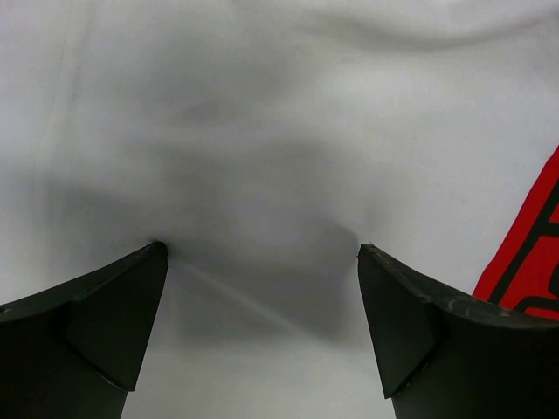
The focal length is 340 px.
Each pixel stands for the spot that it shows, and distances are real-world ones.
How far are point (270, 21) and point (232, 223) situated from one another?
0.265ft

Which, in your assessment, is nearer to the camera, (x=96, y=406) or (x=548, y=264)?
(x=96, y=406)

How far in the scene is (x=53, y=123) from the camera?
0.425ft

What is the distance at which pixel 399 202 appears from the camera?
15.3 centimetres

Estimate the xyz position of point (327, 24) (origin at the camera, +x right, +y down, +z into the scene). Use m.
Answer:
(0.020, -0.070, 0.125)

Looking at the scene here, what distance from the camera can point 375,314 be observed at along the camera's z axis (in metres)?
0.12

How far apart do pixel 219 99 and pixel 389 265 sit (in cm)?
8.7

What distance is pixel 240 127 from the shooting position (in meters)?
0.14

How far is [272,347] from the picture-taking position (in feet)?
0.58

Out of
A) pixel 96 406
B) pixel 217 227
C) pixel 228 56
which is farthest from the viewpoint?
pixel 217 227

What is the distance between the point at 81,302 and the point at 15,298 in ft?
0.33

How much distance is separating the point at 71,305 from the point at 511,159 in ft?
0.57

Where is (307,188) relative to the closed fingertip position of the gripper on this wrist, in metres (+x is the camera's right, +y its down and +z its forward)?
(0.020, -0.027, -0.002)

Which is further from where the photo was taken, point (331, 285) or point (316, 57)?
point (331, 285)

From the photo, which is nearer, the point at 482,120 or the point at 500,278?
the point at 482,120

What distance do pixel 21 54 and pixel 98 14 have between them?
0.103 ft

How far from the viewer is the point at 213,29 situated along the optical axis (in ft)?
0.40

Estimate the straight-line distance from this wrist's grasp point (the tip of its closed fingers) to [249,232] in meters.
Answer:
0.01

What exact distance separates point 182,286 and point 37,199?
2.76 inches

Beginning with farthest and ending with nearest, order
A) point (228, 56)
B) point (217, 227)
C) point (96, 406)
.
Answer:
point (217, 227)
point (228, 56)
point (96, 406)

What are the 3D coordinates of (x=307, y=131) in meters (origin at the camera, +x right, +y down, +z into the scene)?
(0.014, -0.033, 0.139)

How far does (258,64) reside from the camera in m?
0.13

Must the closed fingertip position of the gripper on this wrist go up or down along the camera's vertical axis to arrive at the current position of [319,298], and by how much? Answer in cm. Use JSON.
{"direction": "down", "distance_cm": 2.5}

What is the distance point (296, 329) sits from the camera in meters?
0.17

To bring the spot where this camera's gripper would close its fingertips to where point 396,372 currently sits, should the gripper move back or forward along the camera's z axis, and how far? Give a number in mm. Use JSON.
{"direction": "back", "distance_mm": 48}

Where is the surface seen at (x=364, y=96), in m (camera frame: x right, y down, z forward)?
(0.036, -0.046, 0.135)

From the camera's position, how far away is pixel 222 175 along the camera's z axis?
0.14 meters
